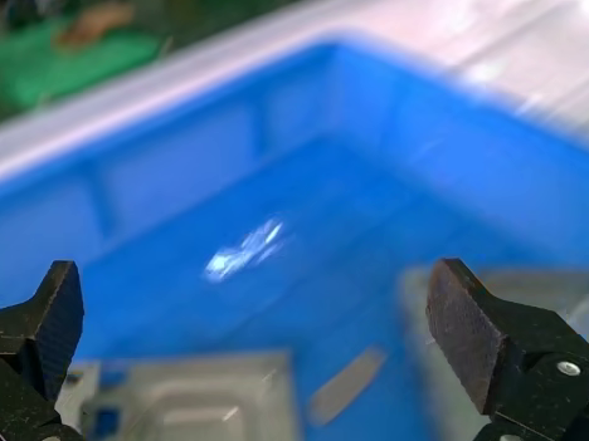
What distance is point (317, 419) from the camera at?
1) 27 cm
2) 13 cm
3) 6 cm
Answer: 1) 27 cm
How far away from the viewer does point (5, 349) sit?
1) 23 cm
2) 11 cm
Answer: 2) 11 cm
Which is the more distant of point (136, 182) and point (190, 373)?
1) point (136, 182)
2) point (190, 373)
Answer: 1) point (136, 182)
